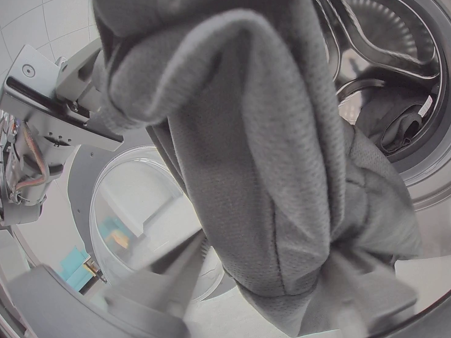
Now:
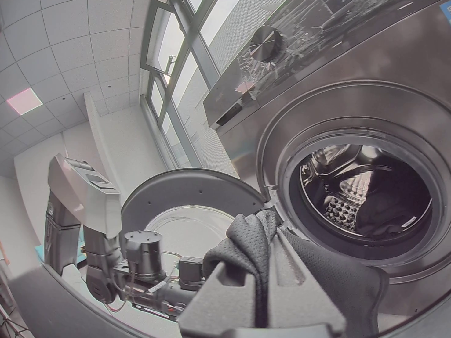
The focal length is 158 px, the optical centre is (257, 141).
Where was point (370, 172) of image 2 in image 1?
[359, 92]
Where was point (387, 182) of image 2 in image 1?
[380, 91]
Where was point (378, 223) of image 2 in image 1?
[384, 128]
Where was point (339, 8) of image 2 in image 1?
out of view
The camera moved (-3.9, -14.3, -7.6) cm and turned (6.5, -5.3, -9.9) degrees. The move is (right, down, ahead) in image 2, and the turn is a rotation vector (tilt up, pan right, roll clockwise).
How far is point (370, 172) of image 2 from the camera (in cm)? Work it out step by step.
Match in image 1: (359, 92)
Lens distortion: too large to triangulate
Estimated depth ≈ 45.6 cm
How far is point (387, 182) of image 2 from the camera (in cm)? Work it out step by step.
Match in image 1: (380, 91)
Lens distortion: too large to triangulate
Estimated depth ≈ 35.9 cm
